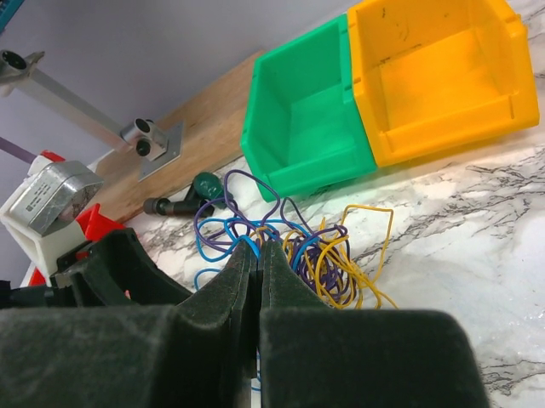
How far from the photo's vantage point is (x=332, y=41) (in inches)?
14.67

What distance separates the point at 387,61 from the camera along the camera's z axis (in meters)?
0.388

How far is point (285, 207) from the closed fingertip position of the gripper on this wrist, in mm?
225

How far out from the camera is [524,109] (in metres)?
0.239

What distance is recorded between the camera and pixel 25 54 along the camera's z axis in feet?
1.969

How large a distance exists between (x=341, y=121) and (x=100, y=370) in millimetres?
385

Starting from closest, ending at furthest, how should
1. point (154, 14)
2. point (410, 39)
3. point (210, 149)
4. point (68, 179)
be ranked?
point (68, 179)
point (410, 39)
point (210, 149)
point (154, 14)

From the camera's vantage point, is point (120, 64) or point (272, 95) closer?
point (272, 95)

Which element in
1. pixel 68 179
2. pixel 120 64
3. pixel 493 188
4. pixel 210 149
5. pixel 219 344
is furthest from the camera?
pixel 120 64

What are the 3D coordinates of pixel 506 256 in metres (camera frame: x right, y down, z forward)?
(0.163, 0.036, 0.232)

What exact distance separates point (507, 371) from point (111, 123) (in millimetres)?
574

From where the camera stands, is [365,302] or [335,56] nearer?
[365,302]

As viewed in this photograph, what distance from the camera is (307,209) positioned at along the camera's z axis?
0.354 meters

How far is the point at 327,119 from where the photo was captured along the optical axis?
401 millimetres

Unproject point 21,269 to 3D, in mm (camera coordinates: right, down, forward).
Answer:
(-559, 142, 729)

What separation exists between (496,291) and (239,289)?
0.213m

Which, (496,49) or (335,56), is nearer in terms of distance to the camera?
(496,49)

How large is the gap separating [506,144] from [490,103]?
47 mm

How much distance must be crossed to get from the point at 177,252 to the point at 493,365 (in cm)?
35.5

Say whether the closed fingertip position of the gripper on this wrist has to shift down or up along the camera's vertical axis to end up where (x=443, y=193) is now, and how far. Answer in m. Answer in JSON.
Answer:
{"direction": "up", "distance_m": 0.030}

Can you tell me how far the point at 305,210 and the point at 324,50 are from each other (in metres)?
0.188

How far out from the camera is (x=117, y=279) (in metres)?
0.261

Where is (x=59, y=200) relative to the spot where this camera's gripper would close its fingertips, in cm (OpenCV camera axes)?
(-12.7, -2.3, 5.5)

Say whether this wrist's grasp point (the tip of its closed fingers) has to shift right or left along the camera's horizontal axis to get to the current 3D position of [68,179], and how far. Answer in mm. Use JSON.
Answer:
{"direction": "left", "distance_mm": 124}

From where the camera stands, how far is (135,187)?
570 mm

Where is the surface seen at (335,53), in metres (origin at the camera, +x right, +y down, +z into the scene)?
(0.071, -0.177, 0.385)

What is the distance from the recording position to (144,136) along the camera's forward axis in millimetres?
536
